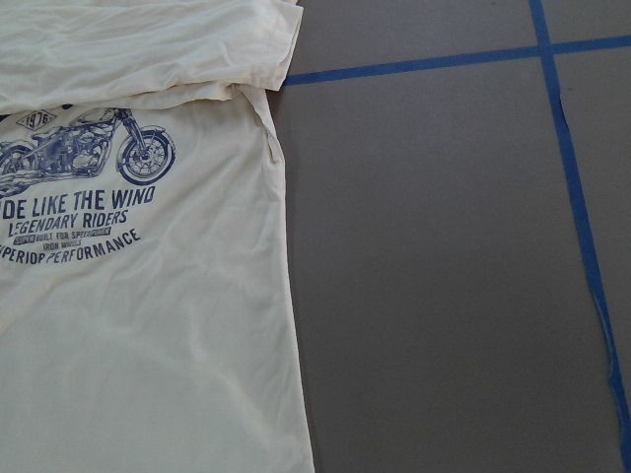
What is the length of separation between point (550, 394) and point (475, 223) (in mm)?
126

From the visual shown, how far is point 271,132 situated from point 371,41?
0.395 feet

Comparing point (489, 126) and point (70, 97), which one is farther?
point (70, 97)

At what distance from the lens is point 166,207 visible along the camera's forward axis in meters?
0.371

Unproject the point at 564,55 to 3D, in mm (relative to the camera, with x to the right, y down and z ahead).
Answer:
(199, -144, 366)

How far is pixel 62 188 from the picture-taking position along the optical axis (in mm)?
389

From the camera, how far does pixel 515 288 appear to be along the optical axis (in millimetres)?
322

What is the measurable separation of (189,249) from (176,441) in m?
0.139

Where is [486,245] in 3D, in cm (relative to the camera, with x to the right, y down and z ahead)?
(12.4, 0.8, 33.3)

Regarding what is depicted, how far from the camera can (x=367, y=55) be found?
39.0cm

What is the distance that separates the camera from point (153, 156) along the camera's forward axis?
38.6 centimetres

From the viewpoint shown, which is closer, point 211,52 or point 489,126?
point 489,126

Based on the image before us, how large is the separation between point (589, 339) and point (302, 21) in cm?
34.4

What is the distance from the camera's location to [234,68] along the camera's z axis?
37.1 centimetres

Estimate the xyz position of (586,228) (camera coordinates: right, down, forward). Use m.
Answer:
(0.194, -0.005, 0.327)

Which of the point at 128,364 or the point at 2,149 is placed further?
the point at 2,149

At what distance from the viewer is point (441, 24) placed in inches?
15.29

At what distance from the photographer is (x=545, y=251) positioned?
1.070 ft

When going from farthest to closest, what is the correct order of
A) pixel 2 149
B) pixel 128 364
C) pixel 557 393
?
pixel 2 149
pixel 128 364
pixel 557 393

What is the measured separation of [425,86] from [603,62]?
140 millimetres

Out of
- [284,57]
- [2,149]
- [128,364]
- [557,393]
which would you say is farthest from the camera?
[2,149]

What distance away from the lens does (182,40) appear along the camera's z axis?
1.347 feet

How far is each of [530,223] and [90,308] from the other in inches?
13.40
